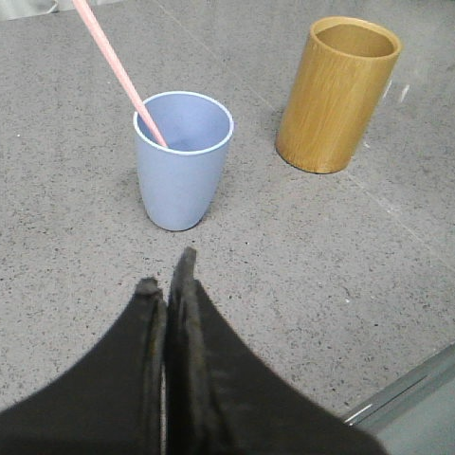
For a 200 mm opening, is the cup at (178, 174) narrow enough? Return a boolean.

true

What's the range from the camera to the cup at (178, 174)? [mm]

353 mm

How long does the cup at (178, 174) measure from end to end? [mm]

116 mm

